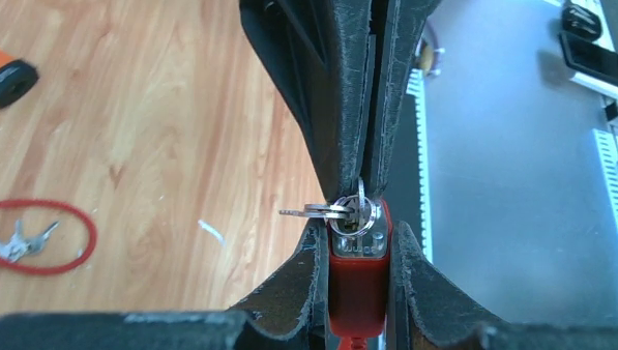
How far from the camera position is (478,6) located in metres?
0.72

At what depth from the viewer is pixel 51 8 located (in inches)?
18.71

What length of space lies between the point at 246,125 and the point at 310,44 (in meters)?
0.37

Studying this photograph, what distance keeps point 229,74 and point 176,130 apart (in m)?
0.09

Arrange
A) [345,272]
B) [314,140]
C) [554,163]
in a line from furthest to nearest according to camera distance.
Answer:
[554,163], [314,140], [345,272]

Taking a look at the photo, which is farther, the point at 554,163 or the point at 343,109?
the point at 554,163

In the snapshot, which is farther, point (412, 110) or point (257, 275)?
point (412, 110)

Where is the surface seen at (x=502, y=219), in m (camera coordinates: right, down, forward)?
(0.250, 0.057, 0.551)

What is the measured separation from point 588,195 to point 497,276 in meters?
0.24

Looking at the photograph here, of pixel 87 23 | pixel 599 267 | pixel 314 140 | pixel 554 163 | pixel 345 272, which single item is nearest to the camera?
pixel 345 272

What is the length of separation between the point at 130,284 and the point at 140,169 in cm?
10.6

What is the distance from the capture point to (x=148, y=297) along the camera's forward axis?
39.5cm

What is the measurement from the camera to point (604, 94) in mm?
744

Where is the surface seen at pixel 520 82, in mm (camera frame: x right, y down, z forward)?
(337, -148, 677)

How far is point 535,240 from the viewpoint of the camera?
555mm

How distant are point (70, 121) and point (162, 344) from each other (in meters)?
0.45

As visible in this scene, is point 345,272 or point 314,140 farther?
point 314,140

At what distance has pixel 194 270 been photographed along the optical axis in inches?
16.34

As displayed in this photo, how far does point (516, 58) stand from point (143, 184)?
1.951 ft

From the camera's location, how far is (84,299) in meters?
0.38

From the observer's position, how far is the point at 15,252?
1.232 feet

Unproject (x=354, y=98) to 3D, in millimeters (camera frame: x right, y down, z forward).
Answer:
(12, -20, 120)

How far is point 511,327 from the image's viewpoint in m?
0.03
